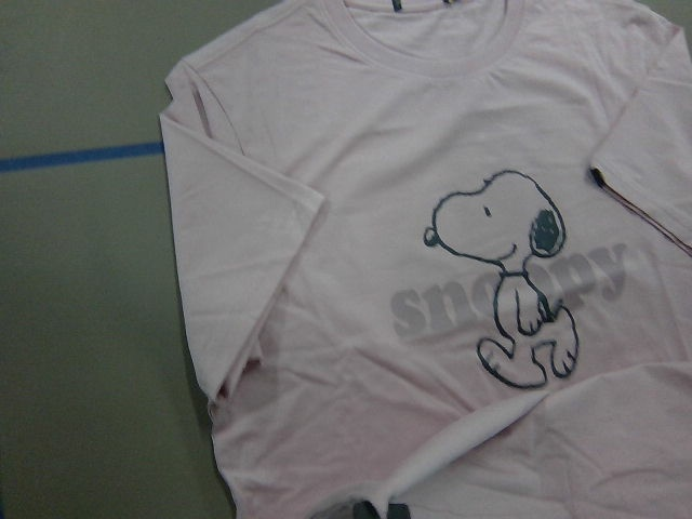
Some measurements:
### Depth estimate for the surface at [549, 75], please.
roughly 44.9 cm

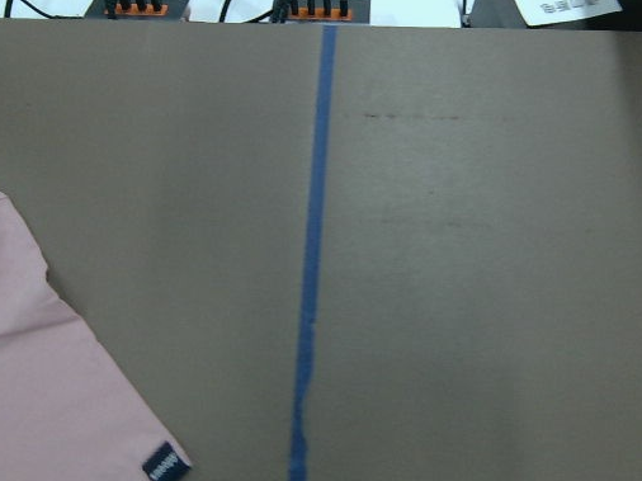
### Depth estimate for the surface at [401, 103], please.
roughly 41.1 cm

